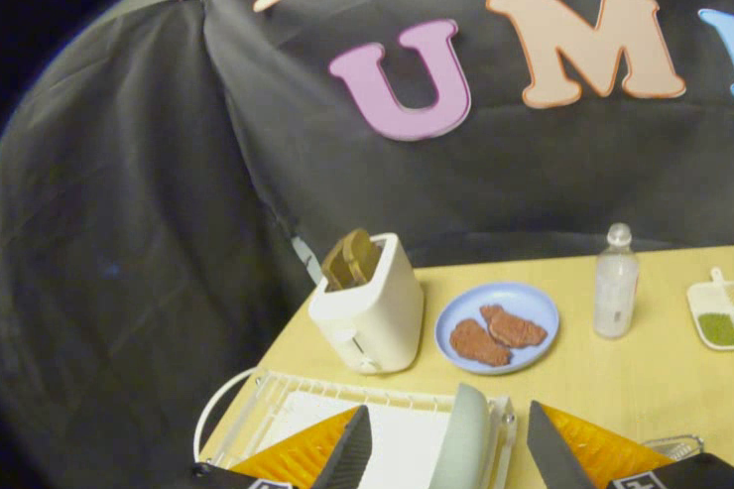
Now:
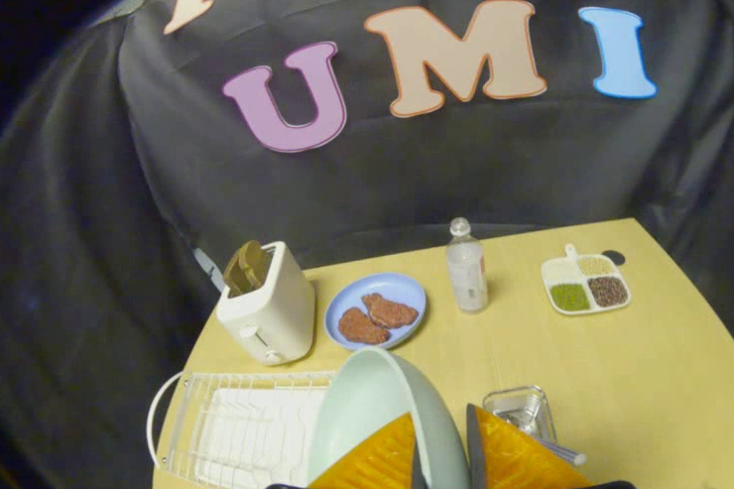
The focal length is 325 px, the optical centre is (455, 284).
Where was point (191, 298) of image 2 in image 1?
[282, 287]
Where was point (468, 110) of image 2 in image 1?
[603, 107]
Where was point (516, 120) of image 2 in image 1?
[652, 123]
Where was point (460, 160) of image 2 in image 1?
[599, 161]
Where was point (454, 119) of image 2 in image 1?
[587, 116]
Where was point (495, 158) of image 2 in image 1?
[636, 162]
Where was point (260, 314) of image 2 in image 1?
[362, 316]
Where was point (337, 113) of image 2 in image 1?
[460, 99]
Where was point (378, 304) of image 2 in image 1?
[500, 317]
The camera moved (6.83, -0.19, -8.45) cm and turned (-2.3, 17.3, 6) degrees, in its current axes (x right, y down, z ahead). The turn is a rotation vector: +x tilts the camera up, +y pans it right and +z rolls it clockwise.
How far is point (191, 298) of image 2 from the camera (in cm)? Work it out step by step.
Same point in image 1: (282, 287)
Lens distortion: too large to triangulate
Depth by eye ~ 73.3 cm
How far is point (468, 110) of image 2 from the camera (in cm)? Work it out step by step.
Same point in image 1: (603, 107)
Lens distortion: too large to triangulate
Depth by eye ~ 60.8 cm
